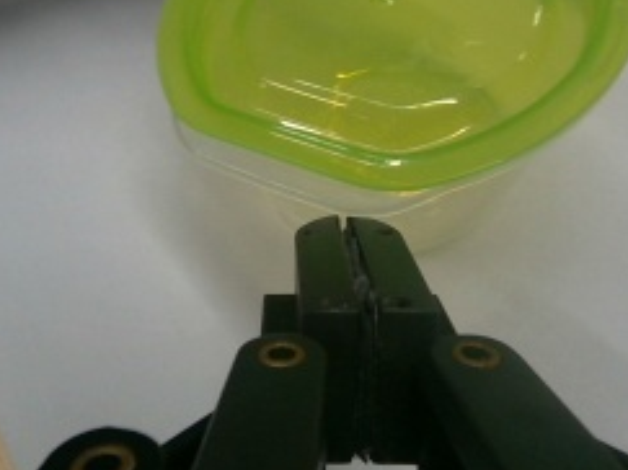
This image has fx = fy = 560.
Query: Point (241, 220) is how far from the camera, in meters?
Result: 0.177 m.
Query: Give me the range from the camera to point (37, 267). Use meters.
Result: 0.180 m.
Query: How far does point (146, 417) lie from the point of view of this shot, in meters?
Result: 0.152 m.
Query: Where along the depth axis is point (257, 290), counting from the camera, in meters?
Result: 0.165 m.
Query: Estimate the true distance between point (174, 391) and point (37, 267). Use meters.
Result: 0.066 m.
Query: How far does the camera sit from point (174, 391), in meters?
Result: 0.155 m.
